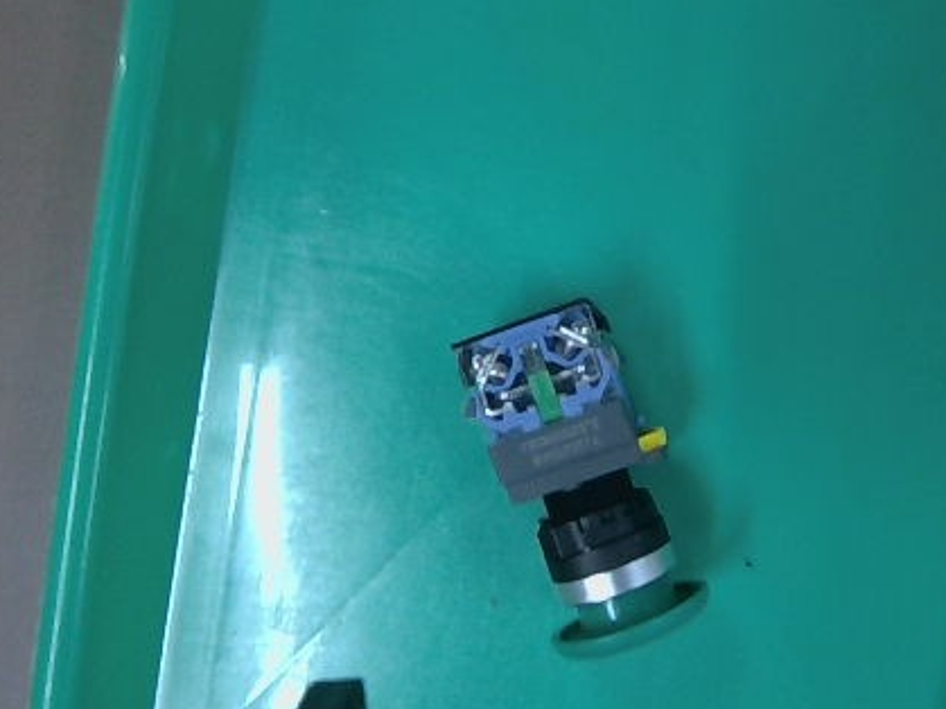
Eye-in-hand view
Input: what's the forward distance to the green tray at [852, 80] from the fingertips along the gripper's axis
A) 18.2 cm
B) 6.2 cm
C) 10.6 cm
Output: C
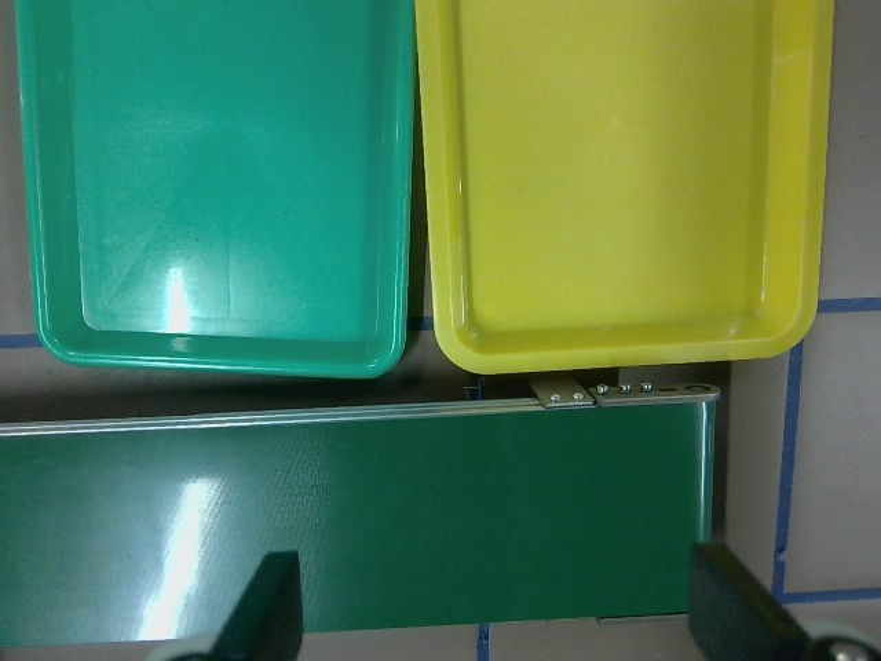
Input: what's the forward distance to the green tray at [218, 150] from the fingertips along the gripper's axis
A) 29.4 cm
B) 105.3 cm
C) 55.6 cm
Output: A
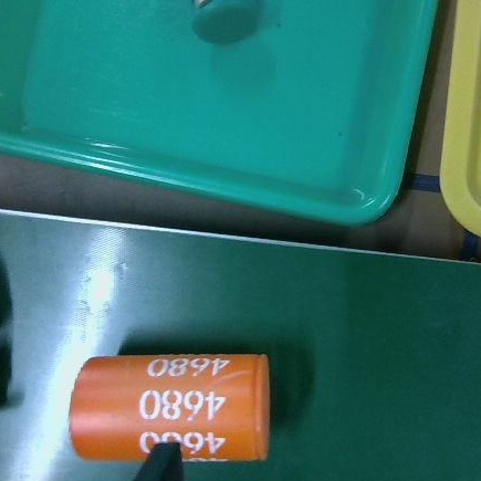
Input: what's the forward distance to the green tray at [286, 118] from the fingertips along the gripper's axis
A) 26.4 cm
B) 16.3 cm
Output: B
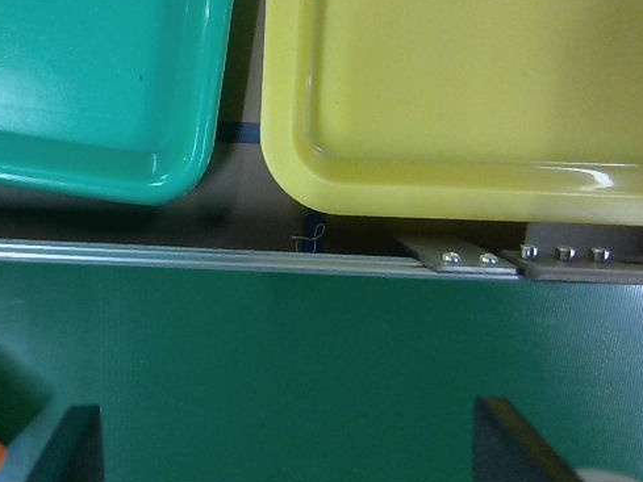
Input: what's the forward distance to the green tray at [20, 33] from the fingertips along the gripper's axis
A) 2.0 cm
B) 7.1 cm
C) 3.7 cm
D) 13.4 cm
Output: D
